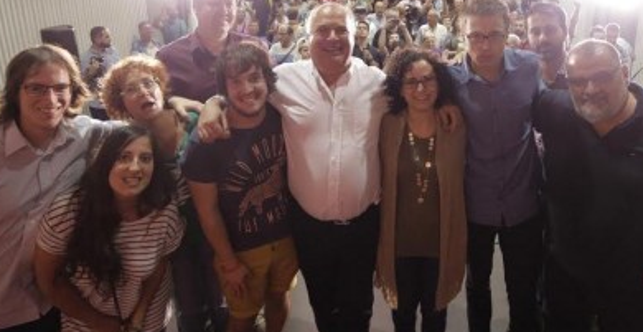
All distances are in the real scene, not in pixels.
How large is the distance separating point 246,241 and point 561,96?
4.77 feet

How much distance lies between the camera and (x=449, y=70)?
2.18 m

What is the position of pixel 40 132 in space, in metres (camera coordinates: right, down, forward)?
(-0.98, -0.12, 1.90)

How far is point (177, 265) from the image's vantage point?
2.55 meters

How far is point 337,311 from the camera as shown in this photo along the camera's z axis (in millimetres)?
2546

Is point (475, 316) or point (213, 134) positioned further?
point (475, 316)

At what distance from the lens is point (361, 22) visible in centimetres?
702

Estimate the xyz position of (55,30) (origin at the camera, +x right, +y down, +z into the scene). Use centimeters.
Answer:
(-282, -145, 576)

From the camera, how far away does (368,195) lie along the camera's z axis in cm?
225

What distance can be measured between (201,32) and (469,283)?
186 centimetres

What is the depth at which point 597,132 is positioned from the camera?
1885 mm

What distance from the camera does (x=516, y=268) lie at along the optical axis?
2.38 metres

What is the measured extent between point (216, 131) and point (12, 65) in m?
0.70

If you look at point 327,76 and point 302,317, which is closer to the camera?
point 327,76

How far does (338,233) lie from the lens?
230 centimetres

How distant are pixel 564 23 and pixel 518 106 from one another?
2.85 feet

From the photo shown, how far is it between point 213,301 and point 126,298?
29.3 inches

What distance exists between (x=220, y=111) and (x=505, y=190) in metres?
1.25

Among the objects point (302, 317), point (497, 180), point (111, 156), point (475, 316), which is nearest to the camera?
point (111, 156)

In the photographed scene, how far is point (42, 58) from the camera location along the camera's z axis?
1.83m

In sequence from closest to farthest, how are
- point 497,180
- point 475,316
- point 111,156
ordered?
point 111,156
point 497,180
point 475,316

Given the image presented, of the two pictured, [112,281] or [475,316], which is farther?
[475,316]

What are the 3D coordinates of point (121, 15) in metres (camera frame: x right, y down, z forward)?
(-3.00, -2.28, 8.08)
